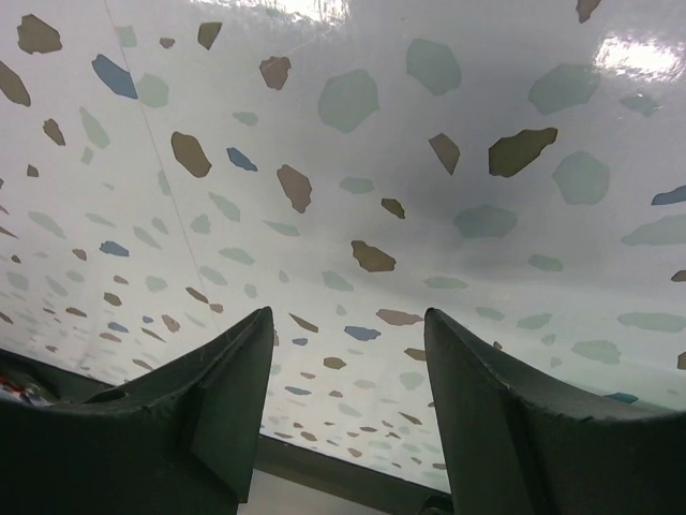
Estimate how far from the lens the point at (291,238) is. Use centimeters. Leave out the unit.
17.1
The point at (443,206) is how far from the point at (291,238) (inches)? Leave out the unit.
2.5
